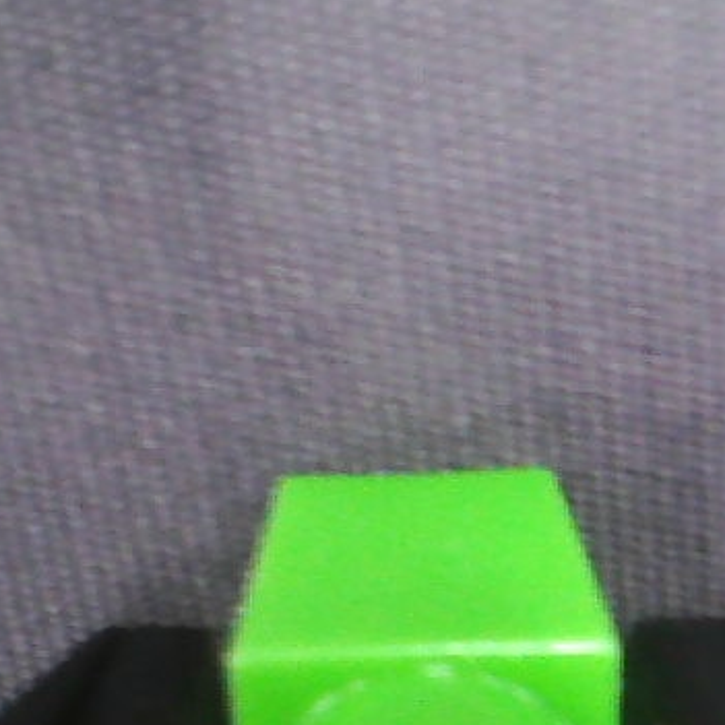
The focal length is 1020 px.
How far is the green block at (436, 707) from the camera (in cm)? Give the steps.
Actual size ≈ 3.0 cm
Edge pixels: (235, 712), (617, 704)
Size in the image = √((617 - 235)² + (712 - 704)²) = 382 px
Depth = focal length · actual size / size in the image = 1020 · 3.0 / 382 = 8.0 cm
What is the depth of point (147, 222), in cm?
9.9
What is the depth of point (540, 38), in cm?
9.4
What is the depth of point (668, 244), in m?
0.102
